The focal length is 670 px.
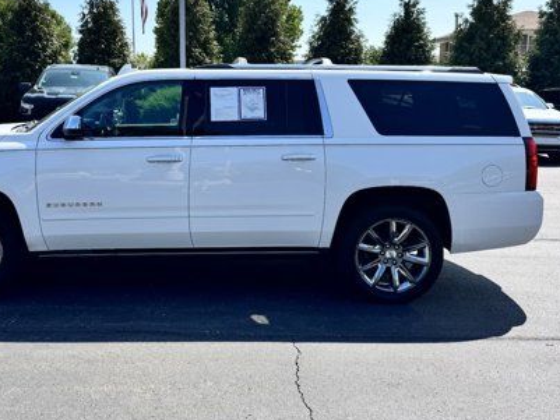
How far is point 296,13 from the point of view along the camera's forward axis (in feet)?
183

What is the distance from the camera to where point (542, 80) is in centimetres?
2361

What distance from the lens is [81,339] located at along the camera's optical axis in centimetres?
466

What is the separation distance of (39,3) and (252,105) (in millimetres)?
17235

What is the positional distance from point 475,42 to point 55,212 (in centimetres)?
2031

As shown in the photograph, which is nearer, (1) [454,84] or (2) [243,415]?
(2) [243,415]

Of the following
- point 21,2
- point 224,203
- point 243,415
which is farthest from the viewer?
point 21,2

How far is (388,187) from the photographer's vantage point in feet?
18.1

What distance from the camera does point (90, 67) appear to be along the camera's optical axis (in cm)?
1653

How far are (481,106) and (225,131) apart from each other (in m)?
2.14

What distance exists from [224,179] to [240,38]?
18266 millimetres

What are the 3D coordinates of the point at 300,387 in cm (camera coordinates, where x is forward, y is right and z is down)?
(412, 12, 105)

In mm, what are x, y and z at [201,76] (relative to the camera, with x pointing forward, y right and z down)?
(5345, -632, -1084)

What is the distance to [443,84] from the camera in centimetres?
562

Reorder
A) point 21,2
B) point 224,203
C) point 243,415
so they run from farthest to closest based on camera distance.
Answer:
point 21,2
point 224,203
point 243,415

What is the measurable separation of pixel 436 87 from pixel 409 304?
1805 mm

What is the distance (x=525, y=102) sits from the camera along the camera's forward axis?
16.3 m

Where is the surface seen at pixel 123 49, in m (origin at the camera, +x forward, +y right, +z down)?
(21.23, -5.07, -5.21)

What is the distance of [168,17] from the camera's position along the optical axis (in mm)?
24172

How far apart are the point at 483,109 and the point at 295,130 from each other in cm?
160

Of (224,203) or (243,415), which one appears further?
(224,203)

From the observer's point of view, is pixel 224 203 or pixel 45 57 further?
pixel 45 57

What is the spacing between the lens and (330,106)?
17.8ft
